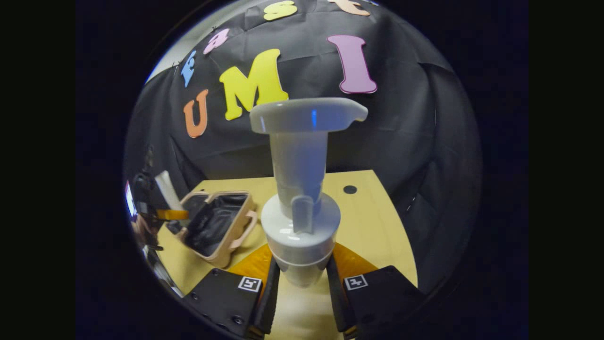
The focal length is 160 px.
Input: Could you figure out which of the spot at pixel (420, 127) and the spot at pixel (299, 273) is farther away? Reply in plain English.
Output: Of the two, the spot at pixel (420, 127) and the spot at pixel (299, 273), the farther is the spot at pixel (420, 127).
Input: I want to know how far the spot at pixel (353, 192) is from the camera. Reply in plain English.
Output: The spot at pixel (353, 192) has a depth from the camera of 24.1 in.
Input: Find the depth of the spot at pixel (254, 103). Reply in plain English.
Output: In camera coordinates, the spot at pixel (254, 103) has a depth of 25.9 in.
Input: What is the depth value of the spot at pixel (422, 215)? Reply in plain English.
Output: Relative to the camera, the spot at pixel (422, 215) sits at a depth of 28.5 in.
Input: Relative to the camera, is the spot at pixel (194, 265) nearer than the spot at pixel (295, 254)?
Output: no
